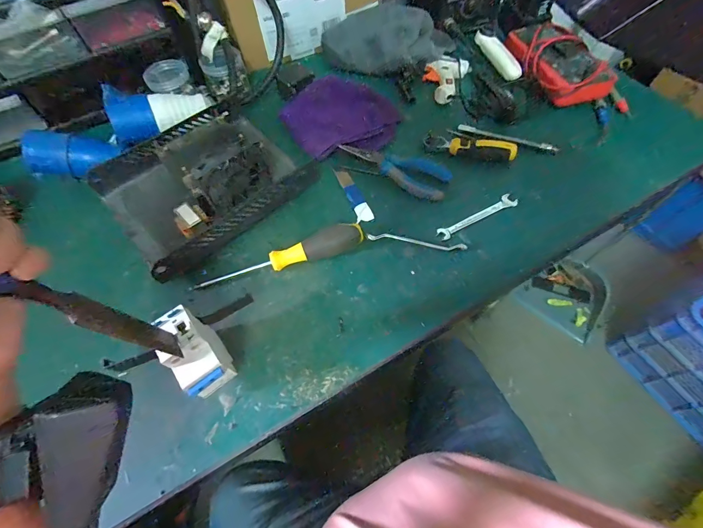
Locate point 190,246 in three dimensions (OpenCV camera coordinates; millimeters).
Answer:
(-191, -21, 393)

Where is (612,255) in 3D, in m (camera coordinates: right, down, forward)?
(0.890, -0.031, 1.133)

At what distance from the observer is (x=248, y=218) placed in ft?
1.36

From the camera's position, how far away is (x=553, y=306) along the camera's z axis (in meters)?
1.25

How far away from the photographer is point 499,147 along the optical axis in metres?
0.46

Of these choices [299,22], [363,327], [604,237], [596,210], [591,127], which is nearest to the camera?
[363,327]

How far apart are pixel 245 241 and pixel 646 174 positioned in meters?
0.59

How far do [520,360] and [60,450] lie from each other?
1.32 metres

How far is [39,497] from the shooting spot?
151 millimetres

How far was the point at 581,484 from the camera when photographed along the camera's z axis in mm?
1035

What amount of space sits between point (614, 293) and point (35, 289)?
1513 mm

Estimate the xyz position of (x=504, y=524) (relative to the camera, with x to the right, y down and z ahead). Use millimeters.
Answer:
(109, 186, 237)

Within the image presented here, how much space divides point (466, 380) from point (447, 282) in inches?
11.15

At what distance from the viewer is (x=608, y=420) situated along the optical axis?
3.561ft

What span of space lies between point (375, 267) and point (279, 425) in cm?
19.5

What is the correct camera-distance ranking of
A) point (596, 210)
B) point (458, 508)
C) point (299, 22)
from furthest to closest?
point (596, 210)
point (299, 22)
point (458, 508)

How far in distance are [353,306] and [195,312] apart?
0.589 ft

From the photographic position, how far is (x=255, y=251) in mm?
412

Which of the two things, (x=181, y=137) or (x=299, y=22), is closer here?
(x=181, y=137)

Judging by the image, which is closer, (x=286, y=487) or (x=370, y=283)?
(x=370, y=283)

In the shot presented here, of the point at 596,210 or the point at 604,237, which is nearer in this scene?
the point at 596,210

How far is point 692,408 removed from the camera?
3.163 feet

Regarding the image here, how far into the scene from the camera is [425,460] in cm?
38.1
